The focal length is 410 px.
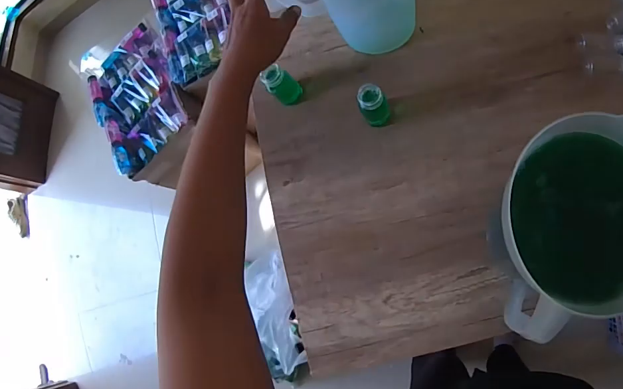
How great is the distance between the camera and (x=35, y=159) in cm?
180.6

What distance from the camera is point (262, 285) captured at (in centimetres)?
102.2

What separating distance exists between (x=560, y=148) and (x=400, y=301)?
12.21 inches

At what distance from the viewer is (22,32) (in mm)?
1776

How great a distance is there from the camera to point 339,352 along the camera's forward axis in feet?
1.789

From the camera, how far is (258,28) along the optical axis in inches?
15.88

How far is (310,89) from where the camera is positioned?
63.2 centimetres

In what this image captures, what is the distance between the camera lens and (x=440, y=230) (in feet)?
1.787

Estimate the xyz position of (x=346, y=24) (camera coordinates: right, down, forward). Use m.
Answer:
(0.042, -0.243, 0.548)

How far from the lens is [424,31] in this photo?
0.595 meters

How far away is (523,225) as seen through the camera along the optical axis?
1.112ft

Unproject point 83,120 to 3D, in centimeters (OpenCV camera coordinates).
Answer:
(-113.3, -38.0, 177.3)

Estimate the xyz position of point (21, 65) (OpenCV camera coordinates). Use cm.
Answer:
(-172.0, -77.8, 186.1)
